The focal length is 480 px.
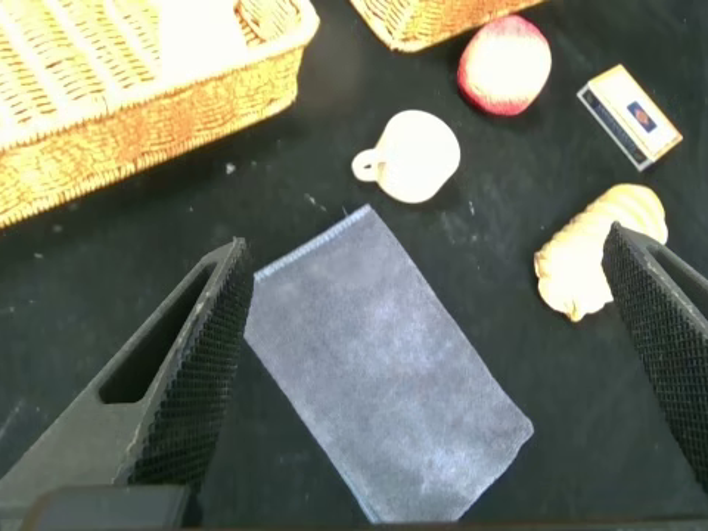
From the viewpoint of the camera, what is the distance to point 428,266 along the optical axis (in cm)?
32.6

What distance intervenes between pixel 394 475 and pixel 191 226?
184 mm

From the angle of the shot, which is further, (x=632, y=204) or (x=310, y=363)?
(x=632, y=204)

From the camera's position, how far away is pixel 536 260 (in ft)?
1.144

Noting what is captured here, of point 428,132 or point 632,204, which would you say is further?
point 632,204

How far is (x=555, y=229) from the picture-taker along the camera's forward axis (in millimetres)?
372

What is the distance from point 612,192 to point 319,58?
26.0cm

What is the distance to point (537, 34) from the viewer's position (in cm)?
35.7

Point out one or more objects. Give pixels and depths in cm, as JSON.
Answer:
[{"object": "cloth", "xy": [391, 376], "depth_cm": 28.0}]

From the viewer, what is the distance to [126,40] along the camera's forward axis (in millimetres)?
310

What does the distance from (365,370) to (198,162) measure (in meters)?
0.166

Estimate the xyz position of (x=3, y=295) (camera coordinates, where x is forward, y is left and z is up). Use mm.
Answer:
(252, 176, -15)

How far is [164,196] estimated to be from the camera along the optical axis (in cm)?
29.2

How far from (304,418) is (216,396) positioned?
17.8 centimetres

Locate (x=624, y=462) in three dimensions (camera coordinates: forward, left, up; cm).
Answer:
(31.1, -18.5, -13.5)

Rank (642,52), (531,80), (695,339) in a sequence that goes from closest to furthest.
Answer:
(695,339)
(531,80)
(642,52)

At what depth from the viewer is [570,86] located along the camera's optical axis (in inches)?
17.44

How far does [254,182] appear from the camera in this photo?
0.313 m
